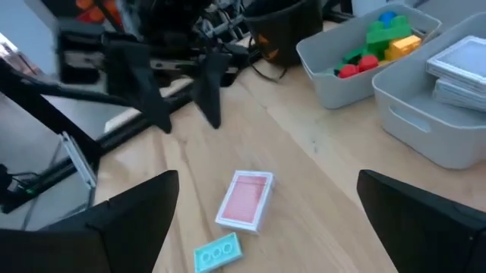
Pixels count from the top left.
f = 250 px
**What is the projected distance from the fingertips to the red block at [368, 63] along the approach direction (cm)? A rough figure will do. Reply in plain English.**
Along where the gripper points, the separation between its tips and the red block at [368, 63] is 30 cm.

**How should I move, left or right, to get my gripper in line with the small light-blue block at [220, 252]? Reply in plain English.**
The small light-blue block at [220, 252] lies to the gripper's left.

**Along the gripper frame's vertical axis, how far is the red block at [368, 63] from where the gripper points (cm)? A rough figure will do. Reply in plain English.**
In the end effector's frame, the vertical correction needed to align with the red block at [368, 63] is 3 cm up.

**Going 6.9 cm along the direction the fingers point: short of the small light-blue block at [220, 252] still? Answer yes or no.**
yes

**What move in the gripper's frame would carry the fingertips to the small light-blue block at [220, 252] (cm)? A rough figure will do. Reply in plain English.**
Measured from the fingertips in the end effector's frame, the small light-blue block at [220, 252] lies 4 cm to the left, 20 cm down and 15 cm forward.

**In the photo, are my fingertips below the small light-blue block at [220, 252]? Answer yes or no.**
No.

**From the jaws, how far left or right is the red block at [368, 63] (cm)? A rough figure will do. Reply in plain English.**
Taken left-right from the claw, the red block at [368, 63] is located 18 cm to the right.

